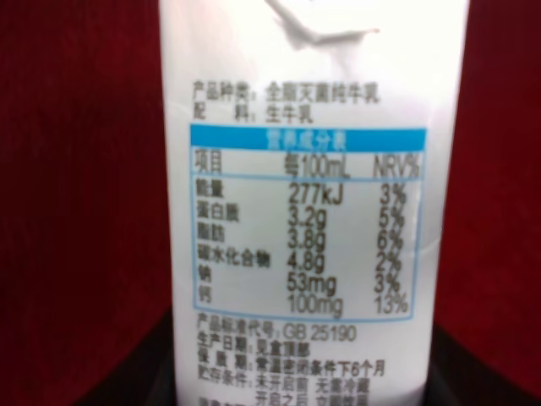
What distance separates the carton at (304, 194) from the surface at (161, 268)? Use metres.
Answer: Roughly 0.174 m.
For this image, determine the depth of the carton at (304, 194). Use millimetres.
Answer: Depth: 68 mm.
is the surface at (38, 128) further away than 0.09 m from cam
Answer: yes
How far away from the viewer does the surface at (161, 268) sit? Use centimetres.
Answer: The surface at (161, 268) sits about 23.1 cm away.
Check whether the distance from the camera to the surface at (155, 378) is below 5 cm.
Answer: no
